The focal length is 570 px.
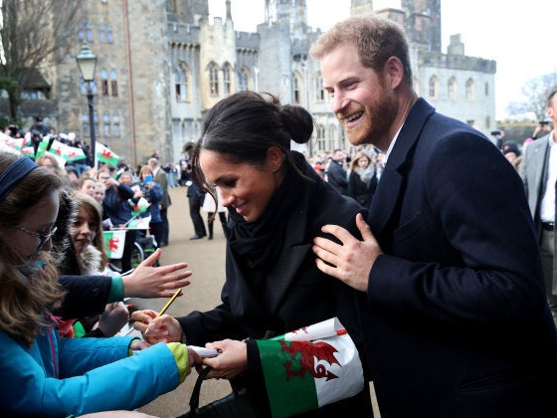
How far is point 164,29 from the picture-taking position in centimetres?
3754

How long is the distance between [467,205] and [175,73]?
40801 mm

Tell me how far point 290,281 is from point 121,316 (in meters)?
1.45

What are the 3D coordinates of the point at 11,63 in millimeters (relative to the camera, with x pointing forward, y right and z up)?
(25521, -11944, 6517)

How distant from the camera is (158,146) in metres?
36.9

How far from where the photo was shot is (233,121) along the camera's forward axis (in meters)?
2.07

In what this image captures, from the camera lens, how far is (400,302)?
164 centimetres

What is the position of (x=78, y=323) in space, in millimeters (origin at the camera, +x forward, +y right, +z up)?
(3485, -1224, -702)

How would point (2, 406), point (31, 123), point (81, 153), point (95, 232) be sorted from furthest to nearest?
1. point (31, 123)
2. point (81, 153)
3. point (95, 232)
4. point (2, 406)

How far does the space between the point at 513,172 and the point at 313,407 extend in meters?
0.98

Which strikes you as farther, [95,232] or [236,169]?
[95,232]

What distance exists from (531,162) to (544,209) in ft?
1.50

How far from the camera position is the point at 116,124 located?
118 feet

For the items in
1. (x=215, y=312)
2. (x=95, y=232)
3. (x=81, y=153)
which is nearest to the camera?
(x=215, y=312)

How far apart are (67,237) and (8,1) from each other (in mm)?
25925

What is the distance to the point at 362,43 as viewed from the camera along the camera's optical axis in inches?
72.3

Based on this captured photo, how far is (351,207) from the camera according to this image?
2.02m

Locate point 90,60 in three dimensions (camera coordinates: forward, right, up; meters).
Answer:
(12.36, -4.08, 3.22)

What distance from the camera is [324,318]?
6.58ft

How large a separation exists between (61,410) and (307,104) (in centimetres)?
4583

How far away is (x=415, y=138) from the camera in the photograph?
5.86 ft

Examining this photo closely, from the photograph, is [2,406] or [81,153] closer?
[2,406]
